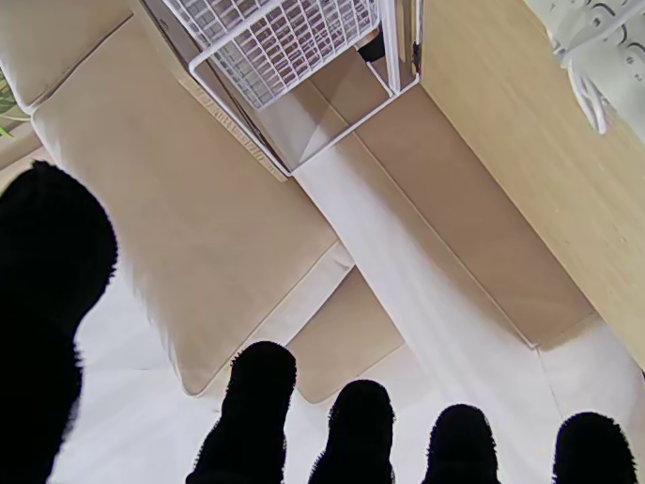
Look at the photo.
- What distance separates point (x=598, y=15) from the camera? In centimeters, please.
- 21.7 centimeters.
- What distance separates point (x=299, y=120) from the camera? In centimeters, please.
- 52.8 centimeters.
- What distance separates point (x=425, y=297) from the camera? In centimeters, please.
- 51.8 centimeters.
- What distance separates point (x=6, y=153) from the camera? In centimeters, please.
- 61.0 centimeters.
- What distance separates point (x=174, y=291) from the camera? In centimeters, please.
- 54.7 centimeters.
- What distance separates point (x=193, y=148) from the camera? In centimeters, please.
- 56.6 centimeters.
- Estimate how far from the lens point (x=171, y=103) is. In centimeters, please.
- 57.4 centimeters.
